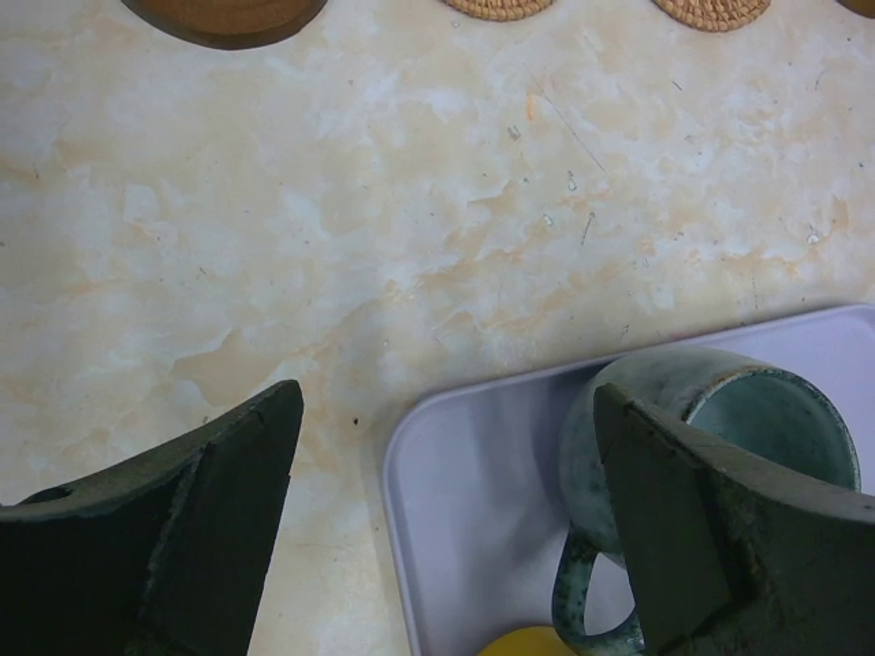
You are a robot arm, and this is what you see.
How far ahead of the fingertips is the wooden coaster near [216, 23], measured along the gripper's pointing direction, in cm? Roughly 16.8 centimeters ahead of the tips.
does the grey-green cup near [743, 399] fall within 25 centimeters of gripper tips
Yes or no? Yes.
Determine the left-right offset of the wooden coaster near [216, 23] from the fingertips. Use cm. Should be 10.2 centimeters to the left.
